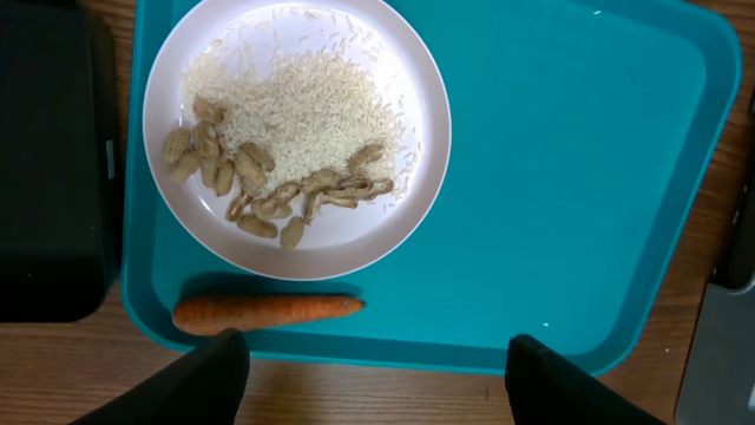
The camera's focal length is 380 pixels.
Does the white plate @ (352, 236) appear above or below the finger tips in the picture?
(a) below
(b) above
(b)
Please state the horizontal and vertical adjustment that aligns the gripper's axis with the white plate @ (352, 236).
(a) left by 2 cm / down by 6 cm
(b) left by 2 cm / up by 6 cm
(a)
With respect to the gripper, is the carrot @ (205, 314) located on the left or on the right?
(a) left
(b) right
(a)
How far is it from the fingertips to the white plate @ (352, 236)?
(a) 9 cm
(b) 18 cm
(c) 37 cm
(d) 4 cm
(b)
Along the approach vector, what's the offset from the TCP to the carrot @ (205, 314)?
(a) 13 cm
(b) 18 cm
(a)
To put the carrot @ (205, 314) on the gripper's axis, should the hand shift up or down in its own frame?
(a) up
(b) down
(b)
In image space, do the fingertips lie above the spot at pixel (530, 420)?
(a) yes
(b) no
(a)
